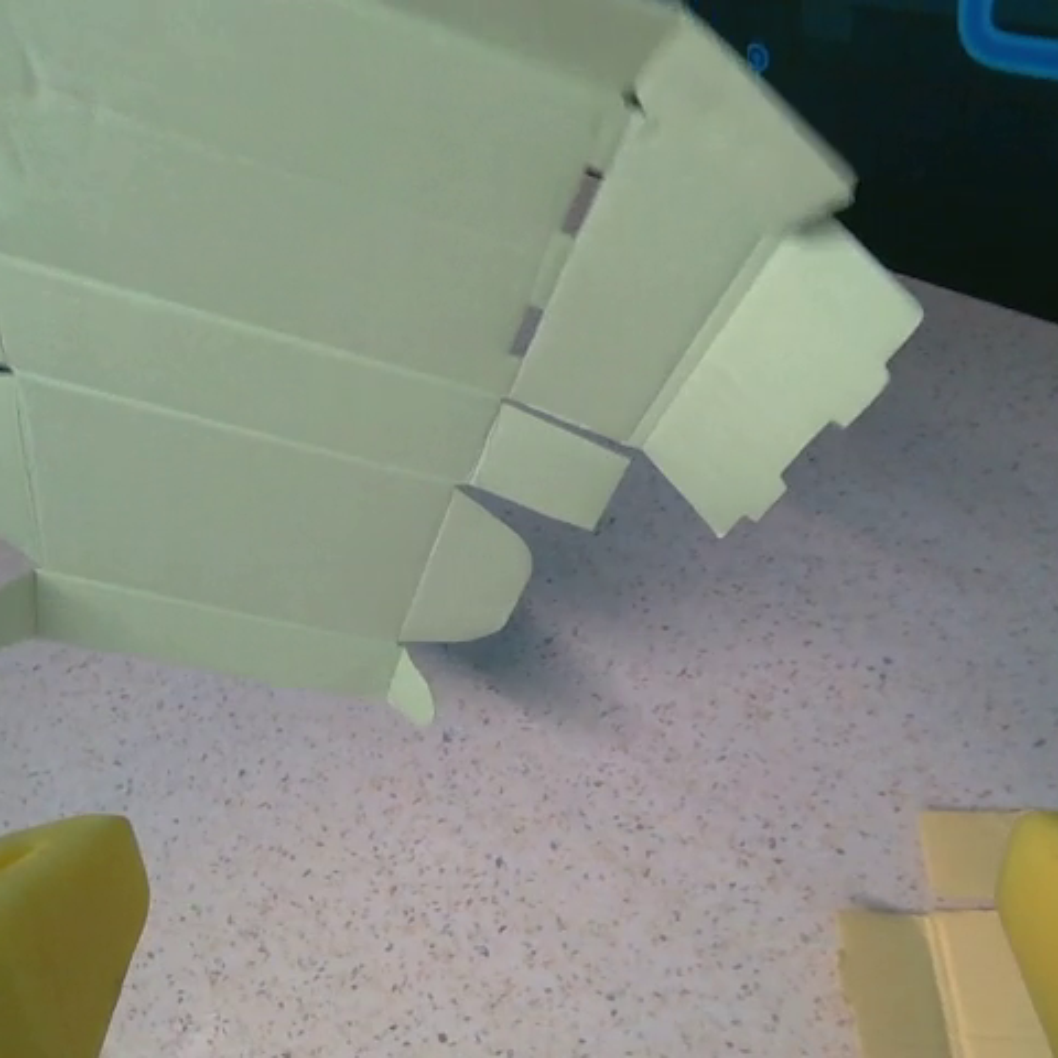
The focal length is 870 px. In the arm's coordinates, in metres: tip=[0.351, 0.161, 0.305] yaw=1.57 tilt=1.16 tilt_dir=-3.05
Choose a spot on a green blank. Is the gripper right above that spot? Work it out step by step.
Green blank: pixel (267, 331)
Going straight down, the gripper lands: below the image
Gap right in the image ≈ -0.095 m
Gap up in the image ≈ 0.171 m
Image right, in the arm's axes = (cos(yaw), sin(yaw)) = (cos(1.57), sin(1.57)) = (0.001, 1.000)
Image up, in the arm's axes = (-sin(yaw), cos(yaw)) = (-1.000, 0.001)
Move = gap right × image right + gap up × image up = -0.095 × (0.001, 1.000) + 0.171 × (-1.000, 0.001) = (-0.171, -0.095) m
Target = tip + move = (0.351, 0.161) + (-0.171, -0.095) = (0.180, 0.066) m
Length of the move = √((-0.171)² + (-0.095)²) = 0.196 m
Lined up (within 0.02 m)? 0.196 ≥ 0.02, so no
